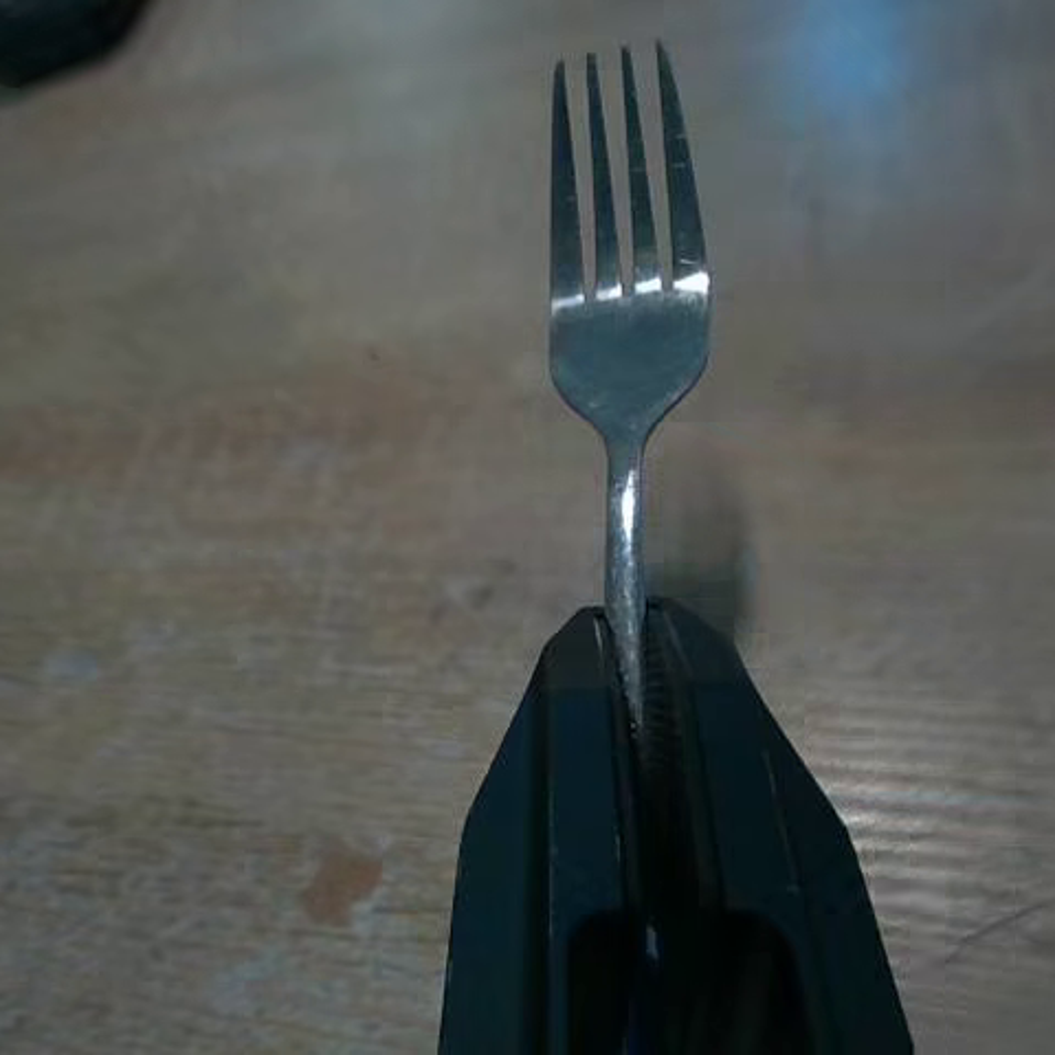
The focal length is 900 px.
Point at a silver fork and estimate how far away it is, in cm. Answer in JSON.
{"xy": [627, 335], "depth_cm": 12.1}
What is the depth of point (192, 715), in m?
0.190
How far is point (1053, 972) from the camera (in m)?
0.123
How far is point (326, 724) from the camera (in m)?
0.179
